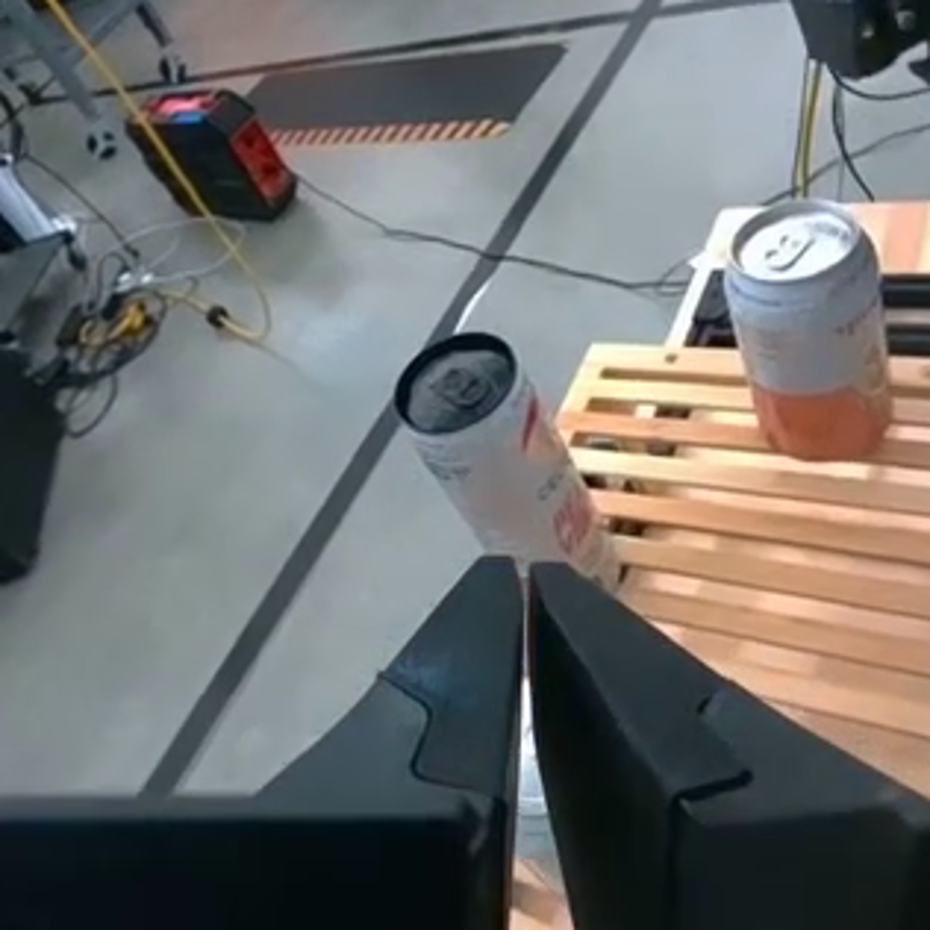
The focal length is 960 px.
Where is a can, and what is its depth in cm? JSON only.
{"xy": [469, 407], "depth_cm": 38.2}
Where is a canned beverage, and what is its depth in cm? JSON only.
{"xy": [801, 257], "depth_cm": 41.3}
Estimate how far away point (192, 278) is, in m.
3.06
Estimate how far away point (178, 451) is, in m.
2.48
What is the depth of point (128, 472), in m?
2.51
